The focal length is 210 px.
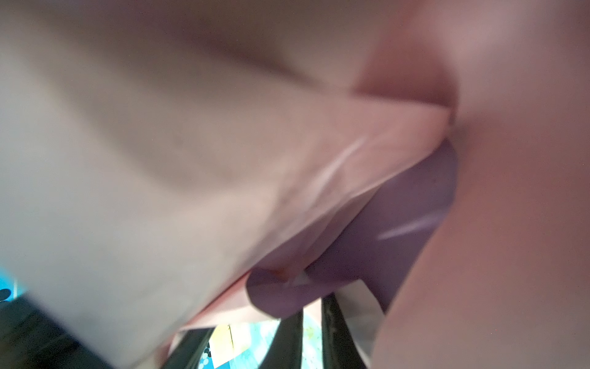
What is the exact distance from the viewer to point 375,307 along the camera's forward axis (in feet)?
0.280

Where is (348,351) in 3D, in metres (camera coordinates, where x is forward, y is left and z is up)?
(0.060, -0.012, -0.047)

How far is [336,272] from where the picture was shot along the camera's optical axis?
3.87 inches

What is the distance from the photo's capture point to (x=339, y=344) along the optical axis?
0.062m

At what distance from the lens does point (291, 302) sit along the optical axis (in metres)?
0.079

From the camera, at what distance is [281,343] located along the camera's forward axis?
63 millimetres

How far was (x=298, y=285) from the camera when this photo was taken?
92mm

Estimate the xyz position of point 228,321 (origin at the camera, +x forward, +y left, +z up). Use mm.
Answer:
(68, 26, -43)

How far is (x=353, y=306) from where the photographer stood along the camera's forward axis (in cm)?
9.0

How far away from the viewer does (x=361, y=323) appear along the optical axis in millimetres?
89

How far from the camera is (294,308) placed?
76 mm

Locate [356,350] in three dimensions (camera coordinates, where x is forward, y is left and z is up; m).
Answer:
(0.061, -0.015, -0.047)
